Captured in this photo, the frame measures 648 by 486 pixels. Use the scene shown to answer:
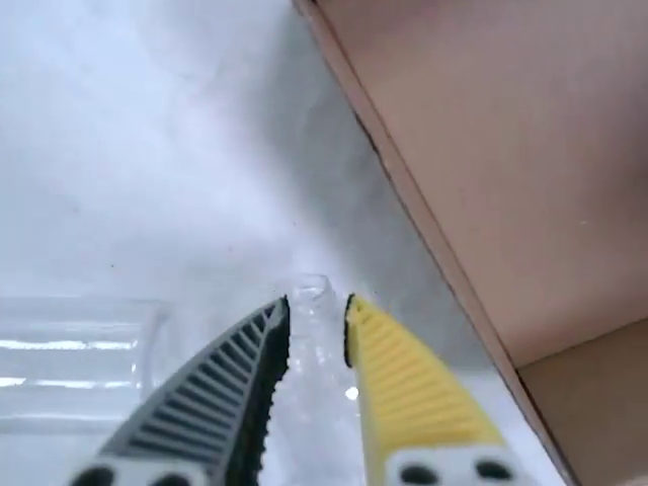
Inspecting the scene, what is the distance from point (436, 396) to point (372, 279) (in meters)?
0.07

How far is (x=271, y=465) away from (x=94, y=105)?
0.15m

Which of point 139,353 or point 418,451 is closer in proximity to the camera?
point 418,451

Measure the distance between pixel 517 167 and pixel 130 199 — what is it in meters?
0.12

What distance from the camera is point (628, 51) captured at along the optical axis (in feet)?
0.42

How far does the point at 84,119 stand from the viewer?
5.40 inches

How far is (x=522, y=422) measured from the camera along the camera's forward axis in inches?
7.14

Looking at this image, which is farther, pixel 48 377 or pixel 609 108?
pixel 48 377

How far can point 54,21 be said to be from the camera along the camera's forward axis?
5.01 inches

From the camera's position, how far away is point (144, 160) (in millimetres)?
142

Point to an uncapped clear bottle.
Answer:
(309,293)

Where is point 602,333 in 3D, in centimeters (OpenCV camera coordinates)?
(9.9, 3.3, 16.3)

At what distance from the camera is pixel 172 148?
0.14m

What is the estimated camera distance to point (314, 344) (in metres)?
0.17

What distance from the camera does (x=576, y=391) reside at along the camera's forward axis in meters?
0.15

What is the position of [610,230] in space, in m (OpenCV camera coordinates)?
(0.092, -0.003, 0.148)

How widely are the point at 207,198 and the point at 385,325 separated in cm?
6.9

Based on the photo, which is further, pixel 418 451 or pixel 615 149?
pixel 615 149
